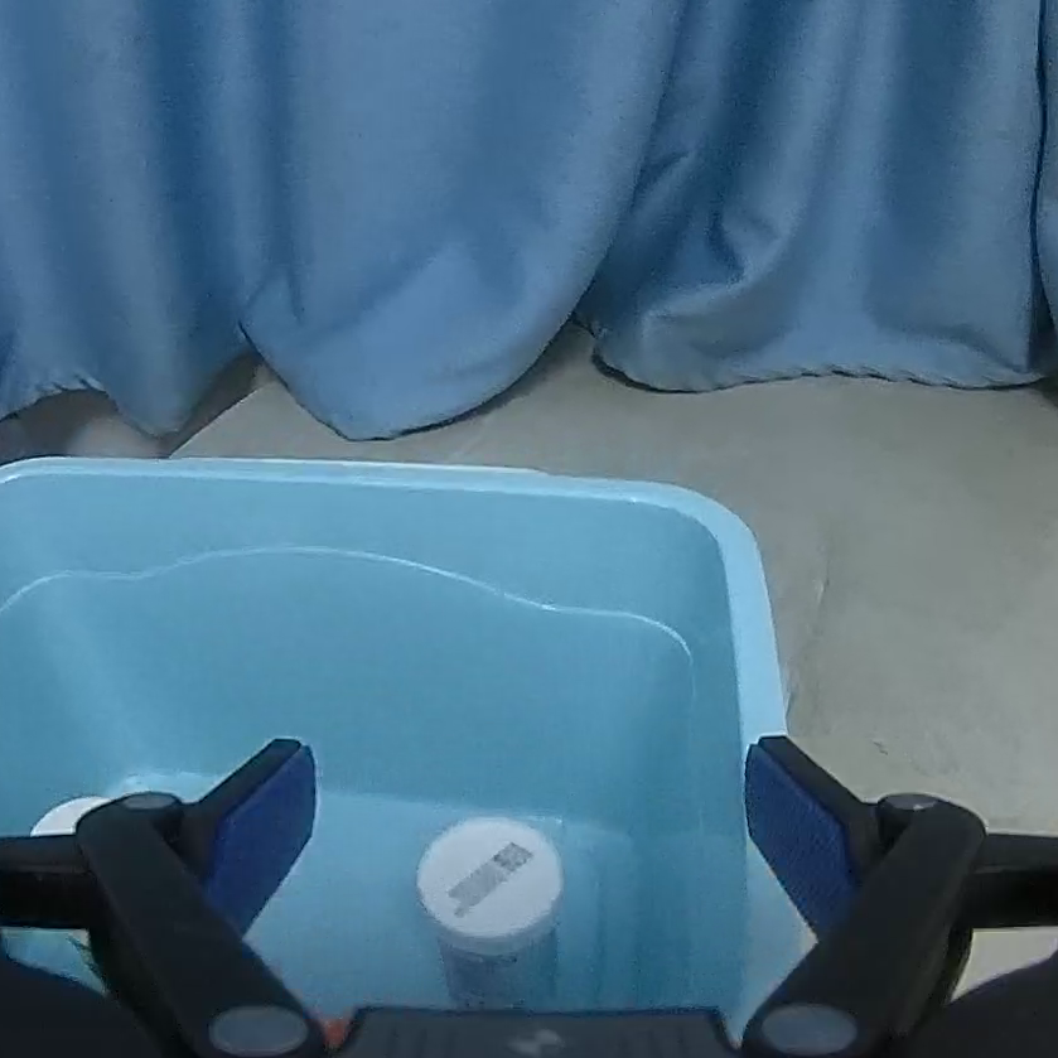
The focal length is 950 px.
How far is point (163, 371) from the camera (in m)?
0.790
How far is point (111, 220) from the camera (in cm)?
71.1
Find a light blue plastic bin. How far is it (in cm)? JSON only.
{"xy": [470, 641], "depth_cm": 36.2}
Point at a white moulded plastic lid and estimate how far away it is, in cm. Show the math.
Position in the image: (492, 879)
Endpoints: (418, 887), (563, 887)
Size in the image = 563 - 418 = 145 px
True size ~ 4.7 cm
Distance from the camera = focal length * true size / size in the image = 950 * 4.7 / 145 = 30.8 cm
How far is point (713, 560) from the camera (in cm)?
30.6
